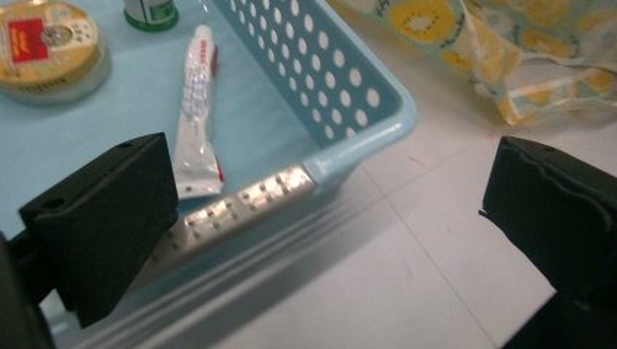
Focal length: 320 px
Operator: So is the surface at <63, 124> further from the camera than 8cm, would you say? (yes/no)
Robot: Yes.
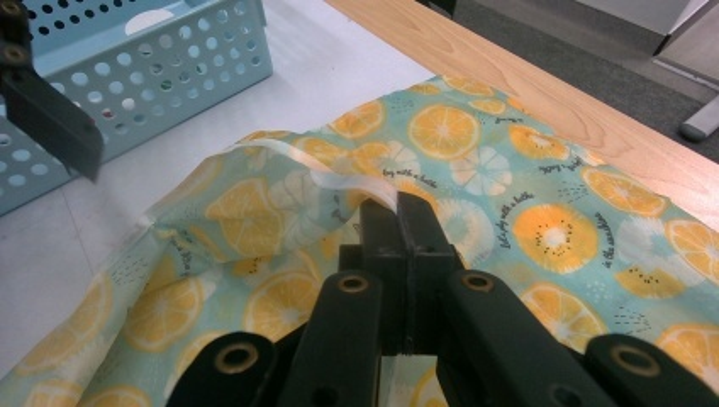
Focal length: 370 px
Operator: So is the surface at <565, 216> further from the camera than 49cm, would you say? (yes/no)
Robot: No.
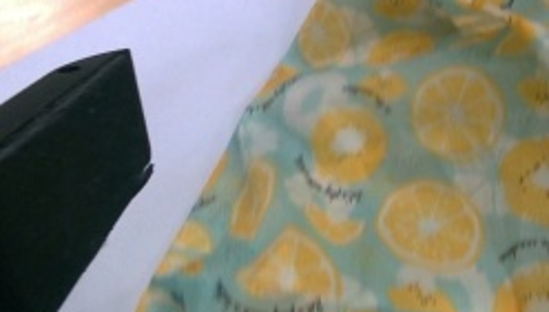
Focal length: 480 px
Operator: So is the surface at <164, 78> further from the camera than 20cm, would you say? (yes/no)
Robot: Yes.
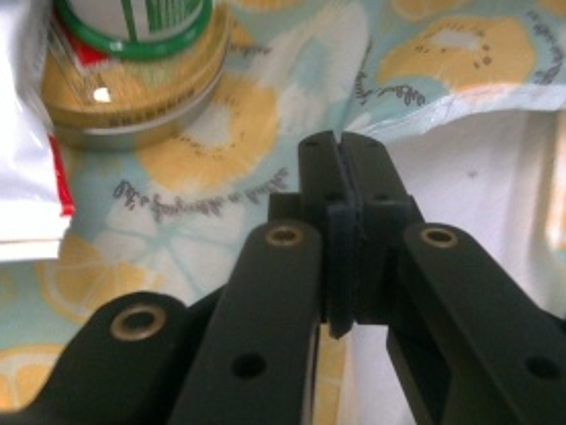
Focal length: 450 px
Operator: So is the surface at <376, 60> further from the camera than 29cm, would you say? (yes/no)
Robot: No.
